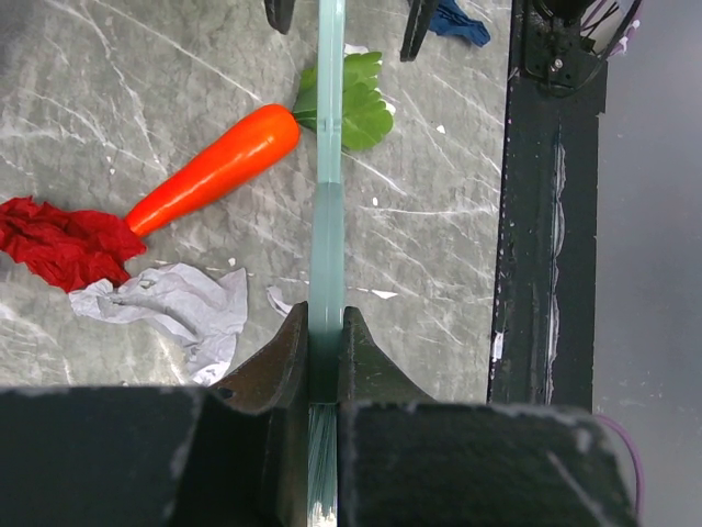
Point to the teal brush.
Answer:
(326, 144)

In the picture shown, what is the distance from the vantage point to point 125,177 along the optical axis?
35.2 cm

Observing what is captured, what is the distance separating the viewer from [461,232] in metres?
0.43

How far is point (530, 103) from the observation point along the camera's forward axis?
1.515 feet

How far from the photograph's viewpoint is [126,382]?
336mm

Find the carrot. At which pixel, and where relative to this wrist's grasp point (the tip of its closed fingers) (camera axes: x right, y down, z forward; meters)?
(214,165), offset (-0.102, -0.098, 0.193)

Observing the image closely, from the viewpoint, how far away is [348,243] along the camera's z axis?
396mm

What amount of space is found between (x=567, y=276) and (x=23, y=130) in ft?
1.69

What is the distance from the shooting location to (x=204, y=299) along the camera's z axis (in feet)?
1.12

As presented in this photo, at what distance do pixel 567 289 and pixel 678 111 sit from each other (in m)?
0.28

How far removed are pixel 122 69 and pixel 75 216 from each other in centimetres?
13.6

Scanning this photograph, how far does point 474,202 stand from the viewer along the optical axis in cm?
43.4

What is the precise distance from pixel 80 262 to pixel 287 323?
268 mm

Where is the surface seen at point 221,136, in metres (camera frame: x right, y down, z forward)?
(-0.113, -0.114, 0.376)

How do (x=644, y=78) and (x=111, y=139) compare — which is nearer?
(x=111, y=139)

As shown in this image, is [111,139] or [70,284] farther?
[111,139]

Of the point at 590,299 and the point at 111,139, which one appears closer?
the point at 111,139

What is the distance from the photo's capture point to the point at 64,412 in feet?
0.11

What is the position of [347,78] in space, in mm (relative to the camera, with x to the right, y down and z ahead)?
(-2, -162, 370)
